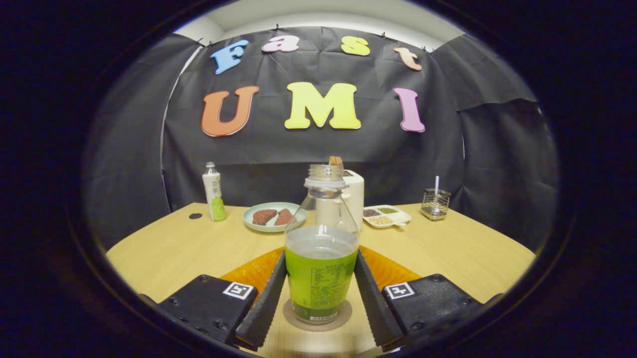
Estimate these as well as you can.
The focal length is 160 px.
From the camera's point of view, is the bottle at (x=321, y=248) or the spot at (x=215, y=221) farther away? The spot at (x=215, y=221), by depth.
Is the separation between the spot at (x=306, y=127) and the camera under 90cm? Yes
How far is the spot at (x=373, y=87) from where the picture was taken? It's 65.4cm away.
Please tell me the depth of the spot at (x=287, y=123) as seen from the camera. Around 64.9cm.
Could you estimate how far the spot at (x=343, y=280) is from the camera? 10.0cm or so.
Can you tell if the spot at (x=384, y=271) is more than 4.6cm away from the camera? Yes
